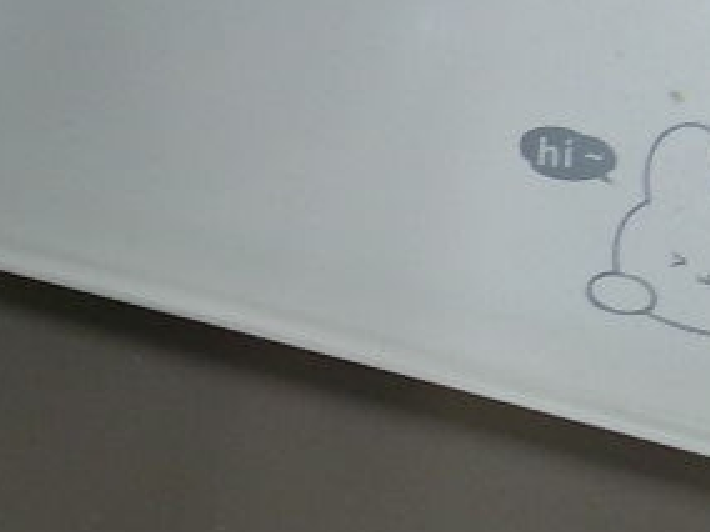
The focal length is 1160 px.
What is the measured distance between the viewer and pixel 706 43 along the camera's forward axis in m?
0.362

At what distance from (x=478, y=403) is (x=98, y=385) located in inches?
4.34

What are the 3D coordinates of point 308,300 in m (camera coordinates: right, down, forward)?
(-0.014, 0.010, 0.338)

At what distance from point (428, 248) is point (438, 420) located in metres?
0.051

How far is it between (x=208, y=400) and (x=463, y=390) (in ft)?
0.241

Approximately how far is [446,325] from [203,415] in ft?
0.246

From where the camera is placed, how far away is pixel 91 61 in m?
0.358

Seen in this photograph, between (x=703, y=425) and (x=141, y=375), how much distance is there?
160 mm

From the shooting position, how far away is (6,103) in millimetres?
354

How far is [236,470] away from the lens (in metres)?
0.326

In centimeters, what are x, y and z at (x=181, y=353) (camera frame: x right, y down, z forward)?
(-5.1, 2.6, 33.5)

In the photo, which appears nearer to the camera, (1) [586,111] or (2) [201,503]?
(2) [201,503]

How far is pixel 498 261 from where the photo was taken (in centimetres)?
34.3

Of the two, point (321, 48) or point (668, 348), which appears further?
point (321, 48)

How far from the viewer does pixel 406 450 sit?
32.9 cm

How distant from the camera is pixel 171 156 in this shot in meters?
0.350

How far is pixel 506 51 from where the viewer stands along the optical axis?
361 mm

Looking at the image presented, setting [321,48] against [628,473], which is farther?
[321,48]

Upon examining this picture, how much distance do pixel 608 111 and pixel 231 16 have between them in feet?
0.388

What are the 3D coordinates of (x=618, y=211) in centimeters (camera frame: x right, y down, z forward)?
(7.7, -1.6, 34.8)

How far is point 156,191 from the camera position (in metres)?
0.347
